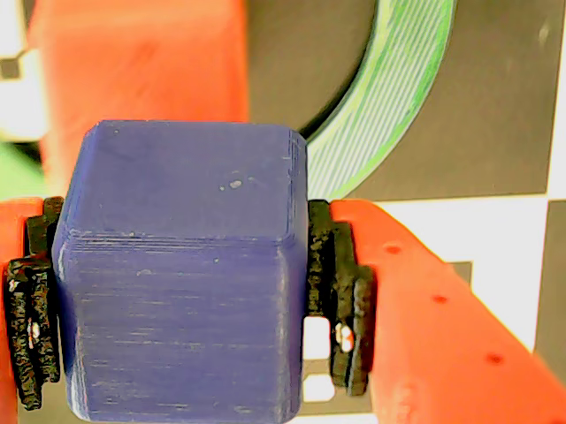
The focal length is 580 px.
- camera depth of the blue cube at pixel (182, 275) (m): 0.104
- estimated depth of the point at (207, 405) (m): 0.111
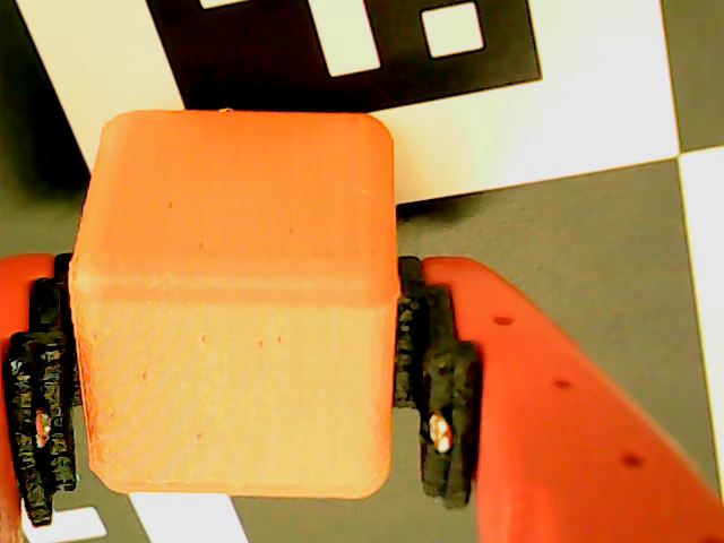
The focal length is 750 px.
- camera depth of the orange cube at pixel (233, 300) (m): 0.107
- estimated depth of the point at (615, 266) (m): 0.170
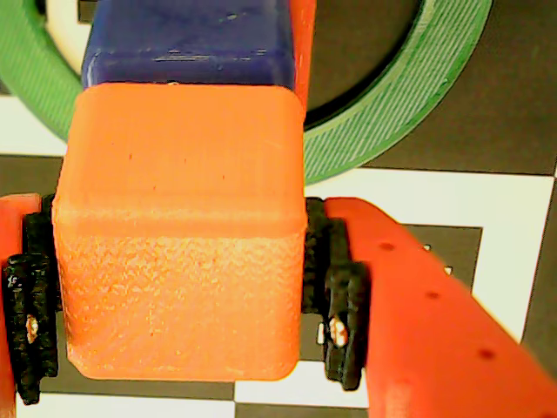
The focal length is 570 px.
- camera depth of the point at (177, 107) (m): 0.114
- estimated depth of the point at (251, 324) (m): 0.111
